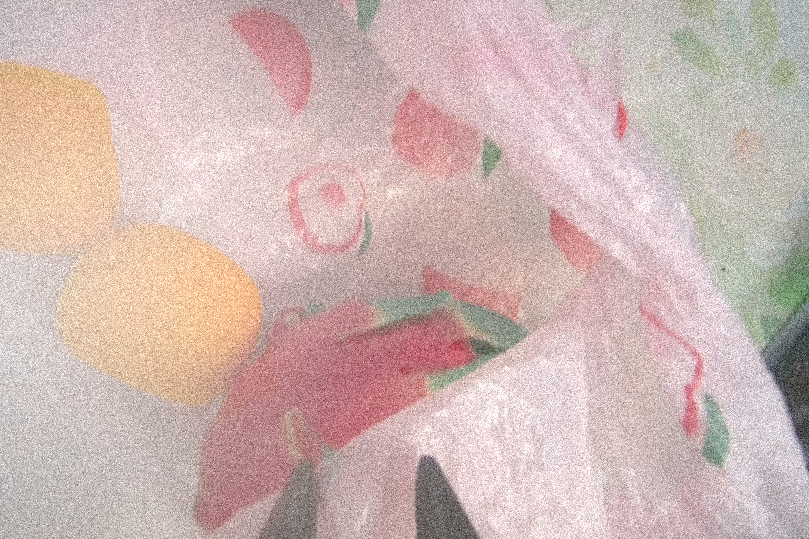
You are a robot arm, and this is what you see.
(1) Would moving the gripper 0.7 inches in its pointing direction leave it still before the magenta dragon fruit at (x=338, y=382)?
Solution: Yes.
